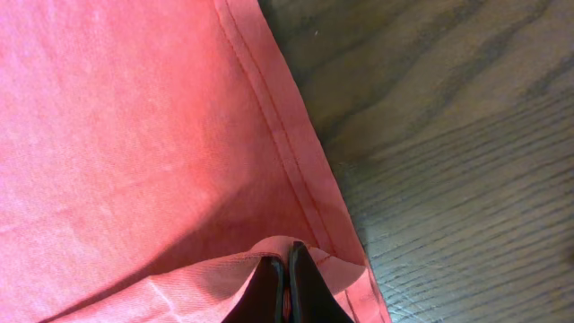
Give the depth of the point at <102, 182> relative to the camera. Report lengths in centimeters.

The depth is 13.9 centimeters.

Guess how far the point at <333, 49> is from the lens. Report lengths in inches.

Maybe 4.9 inches.

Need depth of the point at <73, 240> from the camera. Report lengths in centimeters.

I'd say 14.4 centimeters.

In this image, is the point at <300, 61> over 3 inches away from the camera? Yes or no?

yes

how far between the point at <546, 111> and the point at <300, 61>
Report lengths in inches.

Looks like 4.1 inches.

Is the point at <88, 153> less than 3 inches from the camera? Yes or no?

no

